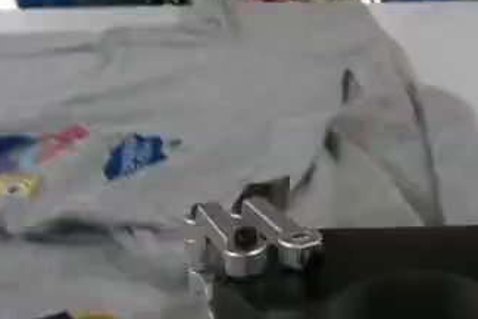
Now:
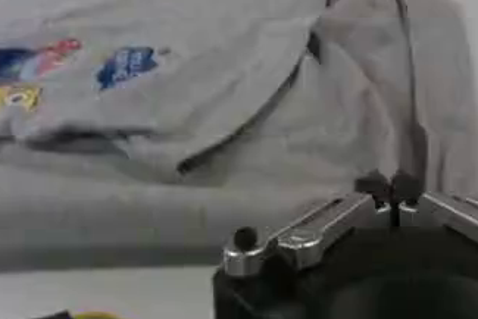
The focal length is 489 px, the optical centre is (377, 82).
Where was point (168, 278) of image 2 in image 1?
out of view
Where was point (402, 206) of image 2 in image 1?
out of view
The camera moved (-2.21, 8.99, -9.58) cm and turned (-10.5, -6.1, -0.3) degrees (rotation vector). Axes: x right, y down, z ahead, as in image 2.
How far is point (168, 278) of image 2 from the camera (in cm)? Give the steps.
Same point in image 1: out of view, so can't triangulate
Estimated depth ≈ 21.7 cm
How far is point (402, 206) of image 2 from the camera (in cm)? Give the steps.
Same point in image 1: out of view, so can't triangulate
Estimated depth ≈ 18.6 cm
